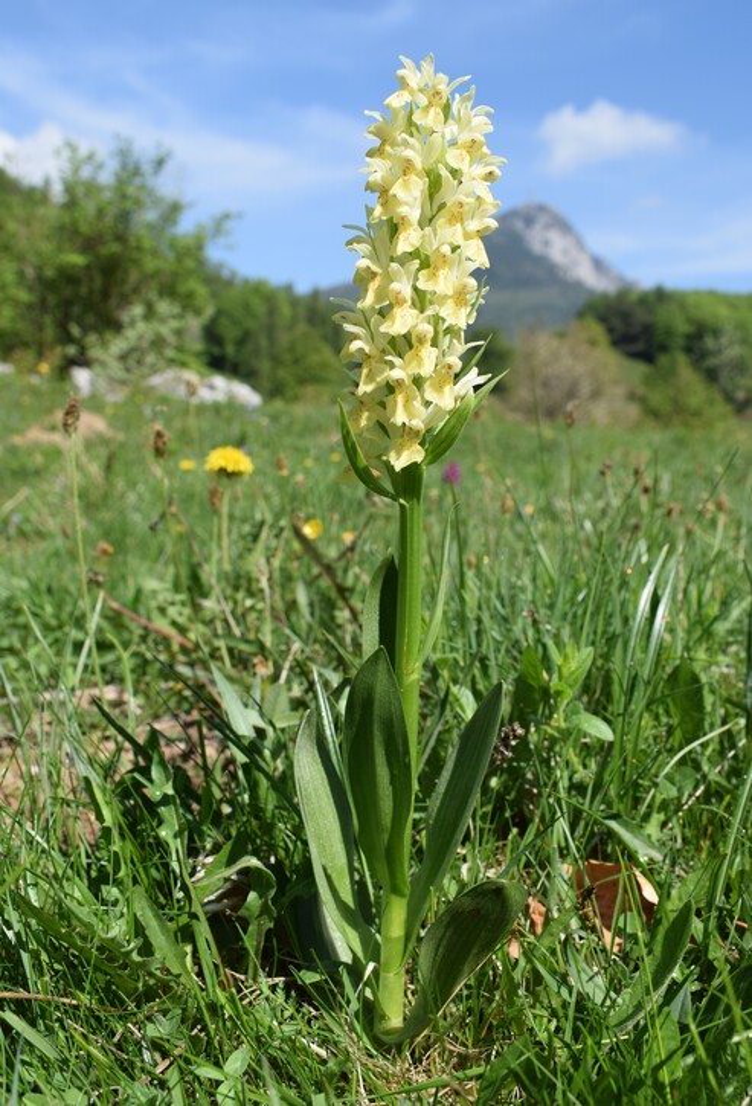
### Give your best guess for how wide the pale yellow flower spike is. Report lengths in meters. A rough figure will do.
0.03 meters.

### How long is the orchid plant please? Report lengths in meters. A rough figure will do.
0.24 meters.

### What would a ruler say the pale yellow flower spike is, lengthwise? Report lengths in meters. A rough figure will do.
0.10 meters.

### What's the span of the green stem seen at (409, 708) along its longest direction? Report lengths in meters. A rough figure will do.
0.14 meters.

